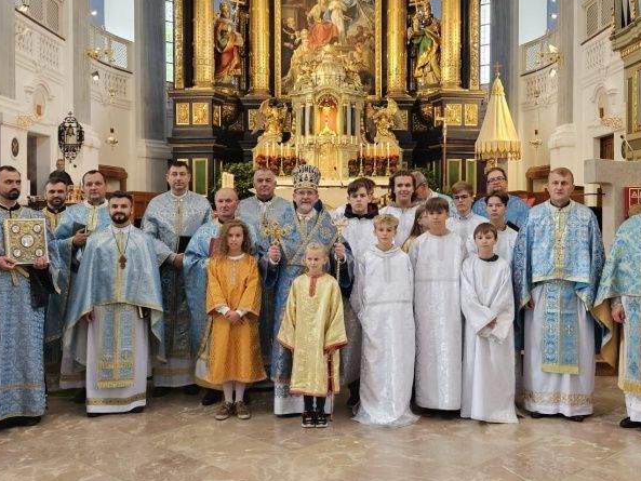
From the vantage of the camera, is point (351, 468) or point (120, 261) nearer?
point (351, 468)

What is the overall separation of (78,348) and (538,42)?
15048mm

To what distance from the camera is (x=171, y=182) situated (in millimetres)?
6478

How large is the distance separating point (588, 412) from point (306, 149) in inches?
542

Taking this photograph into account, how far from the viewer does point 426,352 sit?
567 cm

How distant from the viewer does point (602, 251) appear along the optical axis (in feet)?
18.7

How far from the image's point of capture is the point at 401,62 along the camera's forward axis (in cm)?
2023

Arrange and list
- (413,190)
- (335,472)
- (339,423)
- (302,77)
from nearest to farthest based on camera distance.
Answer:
1. (335,472)
2. (339,423)
3. (413,190)
4. (302,77)

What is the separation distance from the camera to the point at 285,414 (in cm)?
569

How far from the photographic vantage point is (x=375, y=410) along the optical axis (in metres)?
5.54

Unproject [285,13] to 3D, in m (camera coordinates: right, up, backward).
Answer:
(-0.94, 6.22, -20.59)

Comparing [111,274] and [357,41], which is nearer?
[111,274]

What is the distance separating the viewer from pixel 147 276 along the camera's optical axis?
5940 mm

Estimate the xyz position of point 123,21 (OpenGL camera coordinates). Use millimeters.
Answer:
(-5053, 5670, -19643)

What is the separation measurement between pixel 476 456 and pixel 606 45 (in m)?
11.2

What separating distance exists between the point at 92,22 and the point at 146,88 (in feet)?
6.92

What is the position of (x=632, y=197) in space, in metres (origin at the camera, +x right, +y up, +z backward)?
(3.65, 0.50, -8.67)

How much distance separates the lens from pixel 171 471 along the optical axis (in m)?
4.54

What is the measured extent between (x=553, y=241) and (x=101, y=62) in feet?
47.8

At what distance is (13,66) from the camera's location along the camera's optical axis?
12.6 m

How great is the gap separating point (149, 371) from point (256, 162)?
12.2 m

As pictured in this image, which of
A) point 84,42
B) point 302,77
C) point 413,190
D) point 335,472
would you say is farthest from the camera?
point 302,77

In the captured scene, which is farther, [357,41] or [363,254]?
[357,41]
